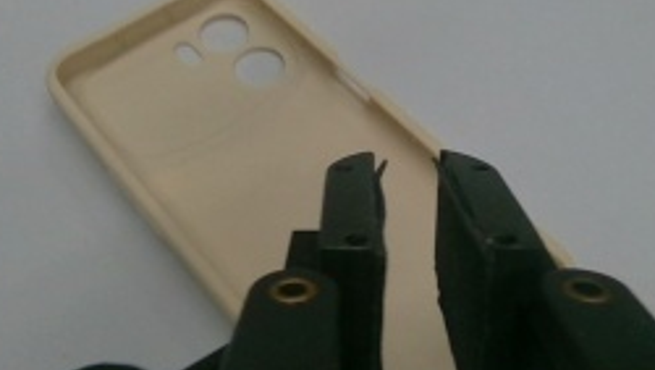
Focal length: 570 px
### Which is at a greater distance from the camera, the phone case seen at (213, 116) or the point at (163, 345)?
the phone case seen at (213, 116)

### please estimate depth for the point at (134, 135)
184 millimeters

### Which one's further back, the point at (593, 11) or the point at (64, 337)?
the point at (593, 11)

